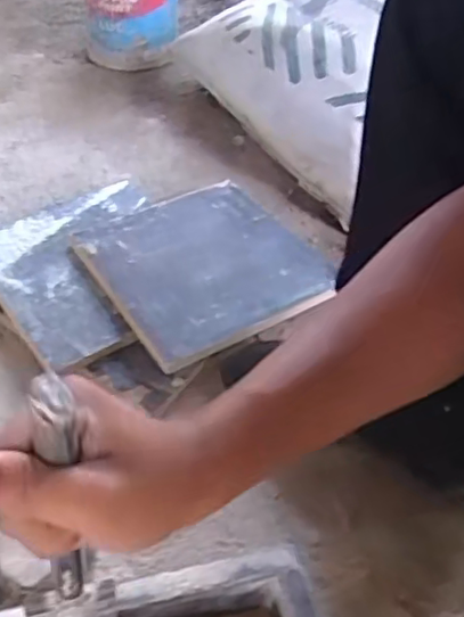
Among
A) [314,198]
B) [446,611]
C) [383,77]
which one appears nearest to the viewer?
[383,77]

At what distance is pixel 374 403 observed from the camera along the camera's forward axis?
0.397 meters

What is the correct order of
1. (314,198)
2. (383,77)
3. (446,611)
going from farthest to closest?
(314,198) → (446,611) → (383,77)

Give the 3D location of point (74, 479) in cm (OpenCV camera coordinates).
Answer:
(-6.7, 7.0, 29.6)

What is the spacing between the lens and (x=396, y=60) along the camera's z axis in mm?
548

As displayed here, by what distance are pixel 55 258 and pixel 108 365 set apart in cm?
17.1

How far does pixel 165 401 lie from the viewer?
72.9 cm

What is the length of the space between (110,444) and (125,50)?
3.299ft

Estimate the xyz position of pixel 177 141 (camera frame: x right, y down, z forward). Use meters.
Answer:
(-0.085, -0.262, 1.047)

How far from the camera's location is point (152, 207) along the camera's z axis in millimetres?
899

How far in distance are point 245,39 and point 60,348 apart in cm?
53.5

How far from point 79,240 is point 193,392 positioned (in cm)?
23.5

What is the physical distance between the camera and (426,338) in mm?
402

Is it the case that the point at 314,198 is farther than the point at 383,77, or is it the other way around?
the point at 314,198

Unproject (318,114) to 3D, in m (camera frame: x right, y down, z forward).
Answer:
(0.115, -0.261, 0.912)

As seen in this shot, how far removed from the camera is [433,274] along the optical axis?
1.307 feet

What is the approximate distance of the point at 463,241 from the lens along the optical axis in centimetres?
40.3

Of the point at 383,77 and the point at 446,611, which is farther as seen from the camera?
the point at 446,611

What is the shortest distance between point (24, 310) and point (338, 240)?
0.427m

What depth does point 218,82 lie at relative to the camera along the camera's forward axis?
3.214 ft

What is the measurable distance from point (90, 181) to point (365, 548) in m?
0.593

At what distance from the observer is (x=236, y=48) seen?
38.27 inches
